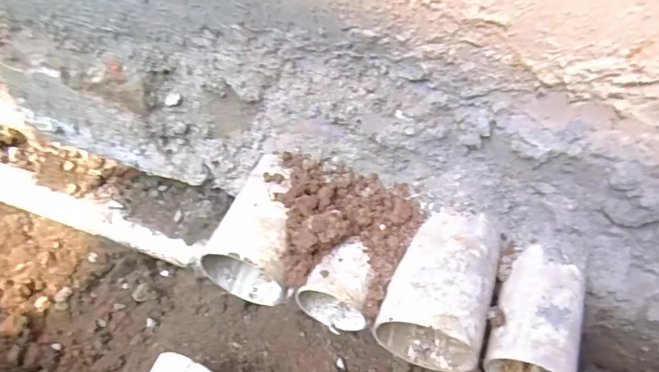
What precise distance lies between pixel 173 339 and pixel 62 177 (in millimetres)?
455

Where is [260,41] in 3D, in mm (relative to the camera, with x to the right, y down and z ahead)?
(-83, -173, 579)

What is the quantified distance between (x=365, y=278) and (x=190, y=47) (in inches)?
14.75

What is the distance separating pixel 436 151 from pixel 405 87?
0.09 metres

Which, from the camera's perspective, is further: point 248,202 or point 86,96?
point 86,96

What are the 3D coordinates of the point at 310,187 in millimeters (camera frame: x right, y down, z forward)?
(-23, 2, 594)

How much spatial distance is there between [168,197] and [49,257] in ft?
1.08

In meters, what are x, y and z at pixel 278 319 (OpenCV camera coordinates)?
(-0.095, 0.249, 0.869)

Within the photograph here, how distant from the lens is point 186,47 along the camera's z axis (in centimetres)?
63.2

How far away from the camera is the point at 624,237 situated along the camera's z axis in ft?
1.76

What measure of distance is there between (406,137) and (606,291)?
307 mm

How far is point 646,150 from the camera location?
47.4cm

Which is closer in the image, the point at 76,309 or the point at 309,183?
the point at 309,183

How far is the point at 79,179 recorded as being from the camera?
1042 millimetres

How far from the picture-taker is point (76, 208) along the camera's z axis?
3.385ft

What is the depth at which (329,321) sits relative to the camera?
586 millimetres

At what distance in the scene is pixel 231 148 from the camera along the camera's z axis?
2.277 ft

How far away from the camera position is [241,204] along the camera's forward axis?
1.940ft

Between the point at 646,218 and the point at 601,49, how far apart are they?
203mm

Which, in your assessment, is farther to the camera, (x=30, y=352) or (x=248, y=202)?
(x=30, y=352)

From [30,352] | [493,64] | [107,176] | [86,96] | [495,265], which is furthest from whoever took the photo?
[107,176]

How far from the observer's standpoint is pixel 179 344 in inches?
34.34

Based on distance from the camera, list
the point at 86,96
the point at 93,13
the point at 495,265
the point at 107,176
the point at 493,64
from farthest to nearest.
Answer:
the point at 107,176 → the point at 86,96 → the point at 93,13 → the point at 495,265 → the point at 493,64
